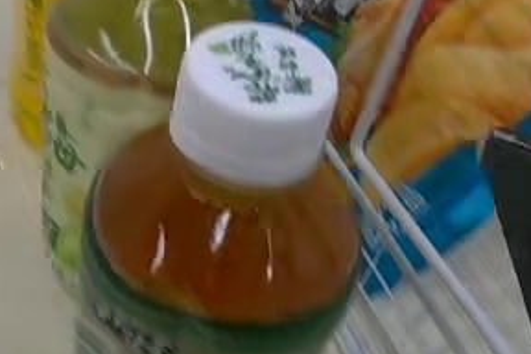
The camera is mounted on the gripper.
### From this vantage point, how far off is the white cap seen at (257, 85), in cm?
Its depth is about 13.5 cm.

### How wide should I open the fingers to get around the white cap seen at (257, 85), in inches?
The white cap seen at (257, 85): about 1.1 in.

